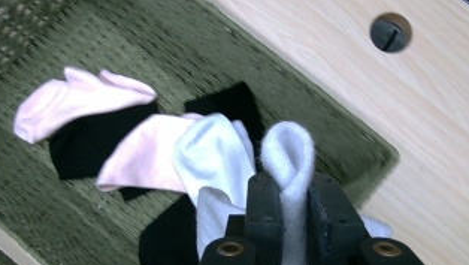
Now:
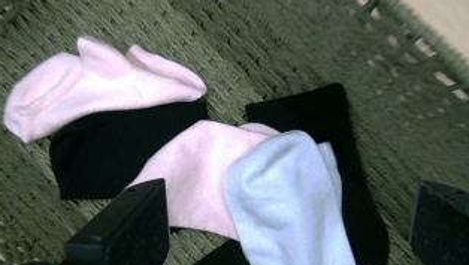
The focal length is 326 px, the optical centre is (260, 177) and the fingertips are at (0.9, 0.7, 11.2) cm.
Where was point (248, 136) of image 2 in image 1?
[186, 122]
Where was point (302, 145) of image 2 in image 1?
[220, 122]
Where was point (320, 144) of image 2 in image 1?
[233, 121]
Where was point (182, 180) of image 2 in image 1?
[144, 154]
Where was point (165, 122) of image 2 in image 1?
[129, 118]
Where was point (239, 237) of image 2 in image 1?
[186, 189]
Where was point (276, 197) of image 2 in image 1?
[206, 156]
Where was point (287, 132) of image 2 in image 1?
[209, 114]
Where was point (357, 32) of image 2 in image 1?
[234, 48]
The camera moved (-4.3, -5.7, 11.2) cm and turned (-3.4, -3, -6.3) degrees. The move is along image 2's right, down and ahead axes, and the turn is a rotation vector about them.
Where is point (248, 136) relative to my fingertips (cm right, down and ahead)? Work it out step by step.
In image 1: (186, 122)
Lens distortion: small
Without the rotation = (186, 122) rotated by (3.4, 3, 6.3) degrees = (210, 96)
Parallax in y = 96 − 136 = -40 px
Pixels from centre = 96 − 177 = -81 px
Depth = (focal length × move down − pixels from centre × move ahead) / parallax = (326 × (-5.7) − (-81) × 11.2) / (-40) = (-1858.2 − (-907.2)) / (-40) = -951 / (-40) = 23.8 cm
Right of the camera = (x − centre x) × depth / focal length = (248 − 260) × 23.8 / 326 = -0.9 cm
Down from the camera = (y − centre y) × depth / focal length = (136 − 177) × 23.8 / 326 = -3.0 cm
From the fingertips = (right, down, depth) − fingertips = (-0.9, -3.0, 23.8) − (0.9, 0.7, 11.2) = (-1.8, -3.7, 12.6) cm
Between the fingers? no
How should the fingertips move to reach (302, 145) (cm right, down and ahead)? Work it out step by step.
In image 1: (220, 122)
Lens distortion: small
Without the rotation = (220, 122) rotated by (3.4, 3, 6.3) degrees = (244, 99)
Parallax in x = 244 − 302 = -58 px
Pixels from centre = 244 − 260 = -16 px
Depth = (focal length × move right − pixels from centre × move ahead) / parallax = (326 × (-4.3) − (-16) × 11.2) / (-58) = (-1401.8 − (-179.2)) / (-58) = -1222.6 / (-58) = 21.1 cm
Right of the camera = (x − centre x) × depth / focal length = (302 − 260) × 21.1 / 326 = 2.7 cm
Down from the camera = (y − centre y) × depth / focal length = (145 − 177) × 21.1 / 326 = -2.1 cm
From the fingertips = (right, down, depth) − fingertips = (2.7, -2.1, 21.1) − (0.9, 0.7, 11.2) = (1.8, -2.8, 9.9) cm
Between the fingers? no
